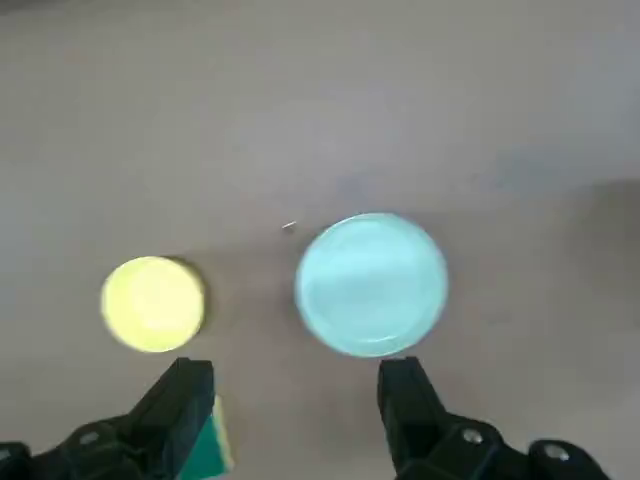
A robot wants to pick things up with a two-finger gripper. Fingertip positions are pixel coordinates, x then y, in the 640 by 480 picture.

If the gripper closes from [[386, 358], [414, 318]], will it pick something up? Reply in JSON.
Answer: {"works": false, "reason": "finger_hits_object"}

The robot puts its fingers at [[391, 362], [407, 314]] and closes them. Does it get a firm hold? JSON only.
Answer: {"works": false, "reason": "slips"}

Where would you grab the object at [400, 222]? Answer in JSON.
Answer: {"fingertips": [[391, 315], [407, 361]]}

